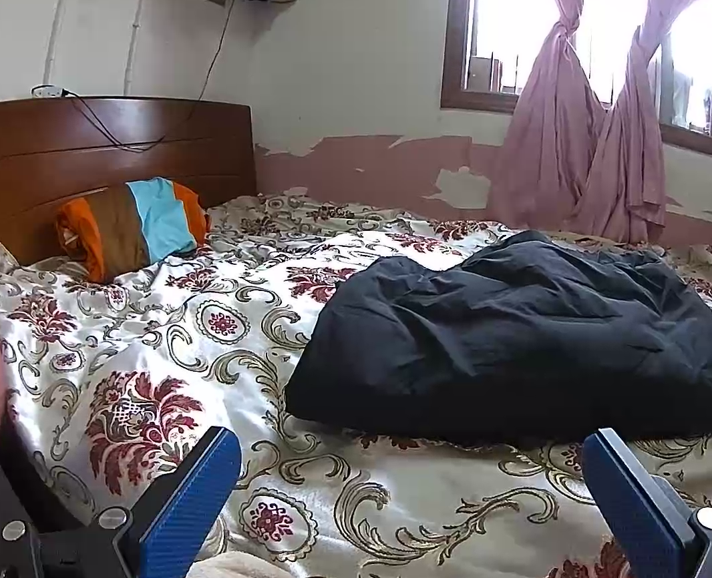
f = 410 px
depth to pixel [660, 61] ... 106 centimeters
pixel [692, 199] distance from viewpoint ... 113 centimeters
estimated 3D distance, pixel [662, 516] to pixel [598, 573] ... 24 centimeters
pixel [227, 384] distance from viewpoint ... 46 centimeters
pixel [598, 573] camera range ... 21 centimeters
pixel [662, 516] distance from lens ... 6 centimeters
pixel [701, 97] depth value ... 104 centimeters
